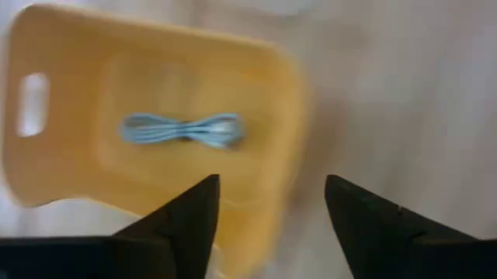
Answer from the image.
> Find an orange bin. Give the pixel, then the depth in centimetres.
(256, 116), 23 cm
